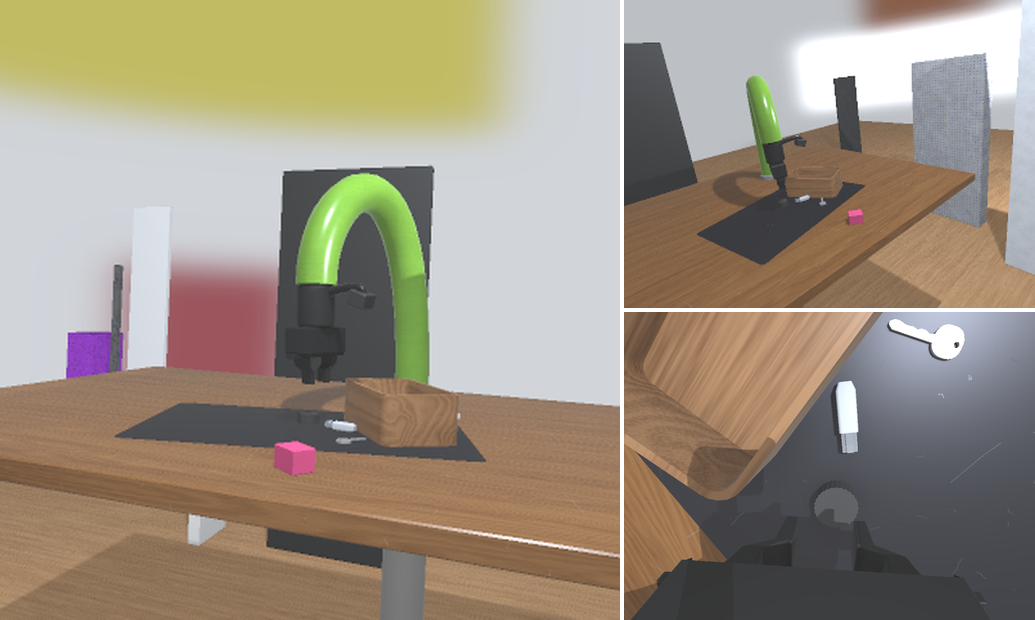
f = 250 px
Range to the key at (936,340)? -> 17.0 cm.
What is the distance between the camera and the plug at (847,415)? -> 17.8 cm.
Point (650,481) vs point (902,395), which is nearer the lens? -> Point (902,395).
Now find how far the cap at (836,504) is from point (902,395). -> 9.7 cm.
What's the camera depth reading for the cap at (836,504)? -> 19.5 cm.
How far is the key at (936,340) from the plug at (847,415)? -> 7.9 cm.
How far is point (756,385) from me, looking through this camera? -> 18.3 cm.
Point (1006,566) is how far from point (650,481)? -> 32.4 cm.
